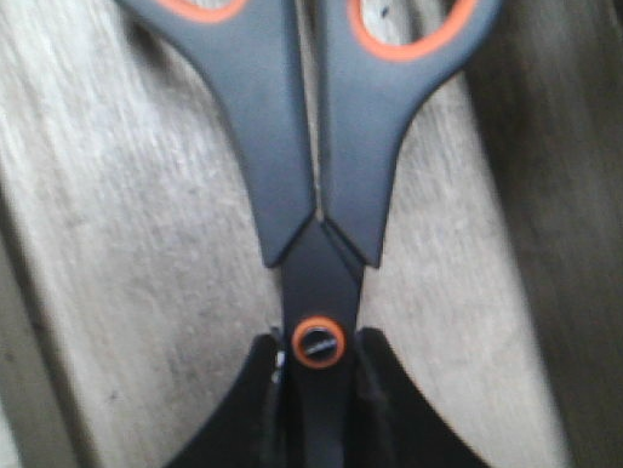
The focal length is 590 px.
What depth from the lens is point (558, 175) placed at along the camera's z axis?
146 mm

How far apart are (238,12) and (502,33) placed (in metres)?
0.073

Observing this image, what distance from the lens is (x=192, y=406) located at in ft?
0.466

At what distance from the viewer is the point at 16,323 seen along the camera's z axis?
0.422 ft

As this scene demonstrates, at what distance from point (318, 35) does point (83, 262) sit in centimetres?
7.6

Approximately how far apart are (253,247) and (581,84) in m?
0.081

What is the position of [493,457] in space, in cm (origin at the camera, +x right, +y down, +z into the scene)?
(4.9, 6.0, 16.3)

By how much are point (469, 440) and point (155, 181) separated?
0.106 metres

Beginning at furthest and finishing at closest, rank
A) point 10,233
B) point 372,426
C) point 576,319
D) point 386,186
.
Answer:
point 576,319 → point 10,233 → point 386,186 → point 372,426

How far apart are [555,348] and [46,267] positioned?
0.429ft

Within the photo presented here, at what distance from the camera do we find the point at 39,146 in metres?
0.135

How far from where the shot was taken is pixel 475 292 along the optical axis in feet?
0.532

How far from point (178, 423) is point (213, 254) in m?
0.040

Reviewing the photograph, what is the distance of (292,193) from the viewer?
103 mm

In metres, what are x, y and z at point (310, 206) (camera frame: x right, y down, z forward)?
(0.000, -0.005, 0.105)

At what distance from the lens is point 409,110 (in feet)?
0.339

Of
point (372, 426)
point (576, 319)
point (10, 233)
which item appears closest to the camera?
point (372, 426)

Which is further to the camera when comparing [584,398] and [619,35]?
[584,398]

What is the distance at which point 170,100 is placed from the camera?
0.141 meters

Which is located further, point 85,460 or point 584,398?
point 584,398

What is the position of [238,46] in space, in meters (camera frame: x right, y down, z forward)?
(-0.012, -0.031, 0.098)

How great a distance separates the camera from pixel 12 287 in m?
0.131
